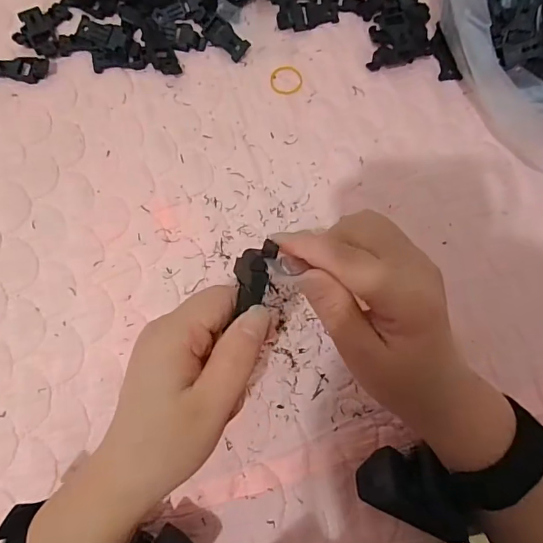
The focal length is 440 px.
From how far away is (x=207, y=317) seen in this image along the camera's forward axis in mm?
214

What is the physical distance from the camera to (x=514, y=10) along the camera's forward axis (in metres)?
0.375

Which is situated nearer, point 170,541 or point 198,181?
point 170,541

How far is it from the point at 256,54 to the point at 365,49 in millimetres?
98

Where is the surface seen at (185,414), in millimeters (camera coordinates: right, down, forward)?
(-39, 64, 198)

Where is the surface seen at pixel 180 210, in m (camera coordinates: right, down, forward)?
(-0.072, -0.048, 0.340)

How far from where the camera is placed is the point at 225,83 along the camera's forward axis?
37.4cm

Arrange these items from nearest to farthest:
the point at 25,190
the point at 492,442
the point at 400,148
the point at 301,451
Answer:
the point at 492,442 < the point at 301,451 < the point at 25,190 < the point at 400,148

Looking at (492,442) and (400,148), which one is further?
(400,148)

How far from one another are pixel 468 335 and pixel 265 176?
7.67 inches

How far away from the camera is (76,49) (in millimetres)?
370

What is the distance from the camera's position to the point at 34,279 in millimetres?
318

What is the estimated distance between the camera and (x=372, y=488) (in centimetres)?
26.8

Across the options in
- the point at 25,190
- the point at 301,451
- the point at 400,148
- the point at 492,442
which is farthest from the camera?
the point at 400,148

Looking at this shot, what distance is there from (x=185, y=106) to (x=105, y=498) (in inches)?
11.62

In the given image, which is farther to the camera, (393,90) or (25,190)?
(393,90)

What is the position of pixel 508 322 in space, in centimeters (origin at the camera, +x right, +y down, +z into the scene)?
(17.4, 3.7, 33.8)

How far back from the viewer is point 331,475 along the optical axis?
0.990 ft

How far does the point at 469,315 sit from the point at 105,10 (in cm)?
40.9

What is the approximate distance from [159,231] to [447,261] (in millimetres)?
223

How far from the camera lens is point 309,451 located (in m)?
0.304

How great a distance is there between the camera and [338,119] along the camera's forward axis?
1.219 feet

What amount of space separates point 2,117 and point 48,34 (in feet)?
0.285
